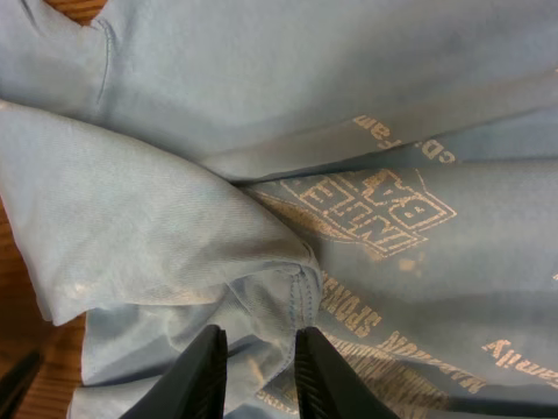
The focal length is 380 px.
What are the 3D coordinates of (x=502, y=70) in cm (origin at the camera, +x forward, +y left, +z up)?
(14.1, -8.2, 5.1)

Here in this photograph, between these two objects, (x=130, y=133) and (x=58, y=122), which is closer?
(x=58, y=122)

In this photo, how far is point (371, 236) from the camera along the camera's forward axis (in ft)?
0.507

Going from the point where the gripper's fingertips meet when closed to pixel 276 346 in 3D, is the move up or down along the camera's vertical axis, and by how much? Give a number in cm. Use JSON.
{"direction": "down", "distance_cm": 2.5}

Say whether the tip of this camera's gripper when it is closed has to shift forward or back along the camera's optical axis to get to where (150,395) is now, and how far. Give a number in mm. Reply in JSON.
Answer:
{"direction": "back", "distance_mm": 35}

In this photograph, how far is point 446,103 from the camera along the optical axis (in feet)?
0.474

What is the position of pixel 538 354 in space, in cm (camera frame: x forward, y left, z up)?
(15.7, -10.5, -5.9)

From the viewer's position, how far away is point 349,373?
6.9cm

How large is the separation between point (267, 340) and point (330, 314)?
0.096ft

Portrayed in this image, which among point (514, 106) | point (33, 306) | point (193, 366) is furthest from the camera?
point (33, 306)

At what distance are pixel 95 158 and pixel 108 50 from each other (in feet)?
0.174

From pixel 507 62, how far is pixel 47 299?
0.217 meters

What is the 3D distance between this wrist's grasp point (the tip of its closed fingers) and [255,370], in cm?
7.7

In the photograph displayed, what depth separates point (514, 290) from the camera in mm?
155

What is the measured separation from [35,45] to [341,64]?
5.48 inches

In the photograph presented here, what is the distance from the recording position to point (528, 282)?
0.154 m

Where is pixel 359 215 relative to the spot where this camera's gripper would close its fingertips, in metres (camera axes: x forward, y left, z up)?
(0.057, -0.037, 0.032)

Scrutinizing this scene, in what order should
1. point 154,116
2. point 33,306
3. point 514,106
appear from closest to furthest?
1. point 514,106
2. point 154,116
3. point 33,306

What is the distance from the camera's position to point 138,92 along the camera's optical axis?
167 millimetres

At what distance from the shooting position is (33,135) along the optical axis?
14.9cm

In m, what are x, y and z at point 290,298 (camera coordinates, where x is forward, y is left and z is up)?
(0.161, -0.005, -0.038)

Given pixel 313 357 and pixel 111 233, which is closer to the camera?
pixel 313 357

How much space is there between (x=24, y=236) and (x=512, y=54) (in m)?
0.216

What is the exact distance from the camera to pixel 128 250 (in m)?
0.161

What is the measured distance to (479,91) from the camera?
14.3 cm

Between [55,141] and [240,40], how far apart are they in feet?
0.285

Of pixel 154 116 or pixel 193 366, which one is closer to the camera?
pixel 193 366
